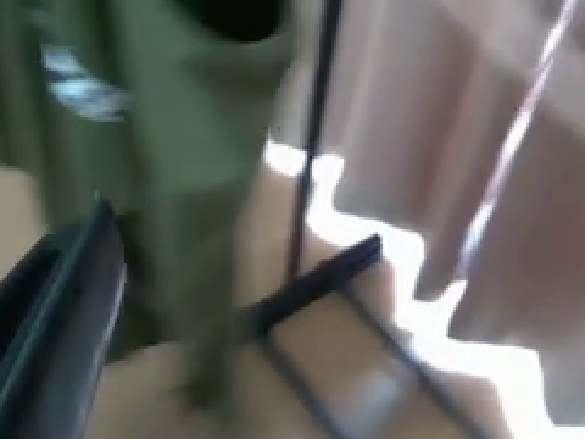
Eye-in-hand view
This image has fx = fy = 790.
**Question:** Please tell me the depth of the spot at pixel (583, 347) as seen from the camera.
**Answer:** 41.3 inches

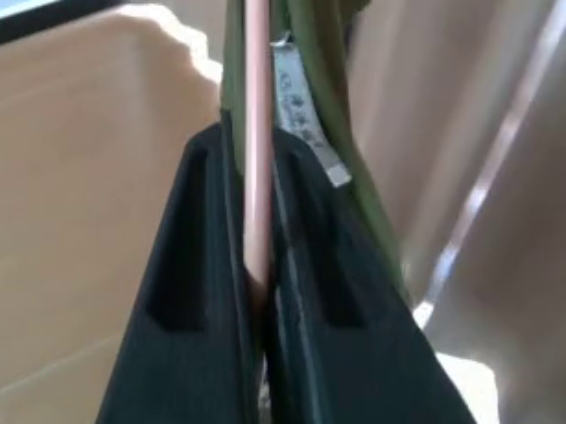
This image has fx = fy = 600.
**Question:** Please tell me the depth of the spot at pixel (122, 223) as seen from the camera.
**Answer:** 51.4 inches

